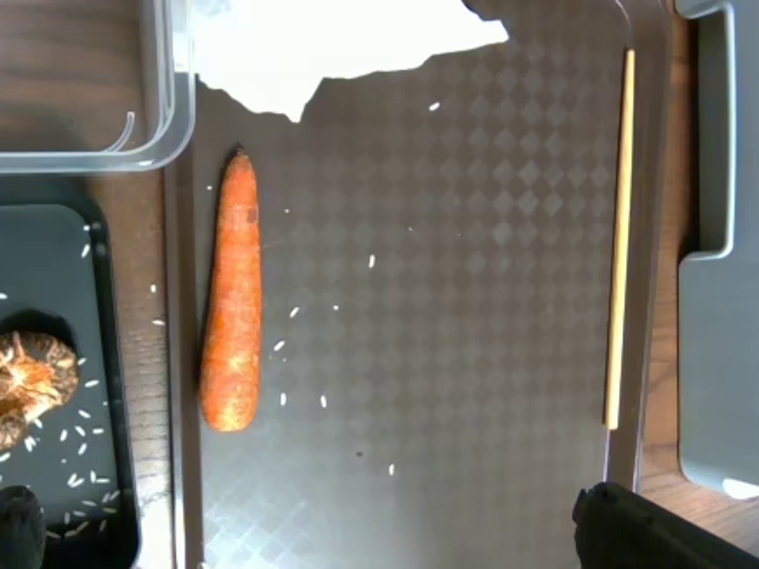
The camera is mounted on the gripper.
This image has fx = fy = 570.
fingertips to the carrot located at 231,349: 18.5 centimetres
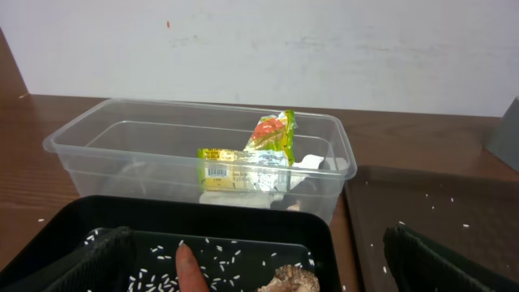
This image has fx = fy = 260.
fingertips to the black tray located at 269,231: 19.7 centimetres
